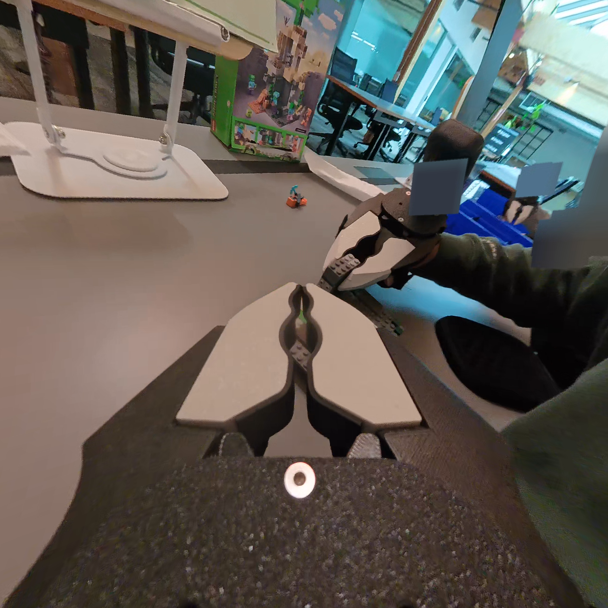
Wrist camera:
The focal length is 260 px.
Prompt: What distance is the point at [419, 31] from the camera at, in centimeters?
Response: 403.9 centimeters

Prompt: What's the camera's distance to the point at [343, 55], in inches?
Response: 119.0 inches

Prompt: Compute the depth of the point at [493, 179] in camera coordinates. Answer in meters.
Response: 1.948 meters

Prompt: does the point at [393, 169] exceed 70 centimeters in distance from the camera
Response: yes

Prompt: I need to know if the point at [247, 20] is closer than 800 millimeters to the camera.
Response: yes

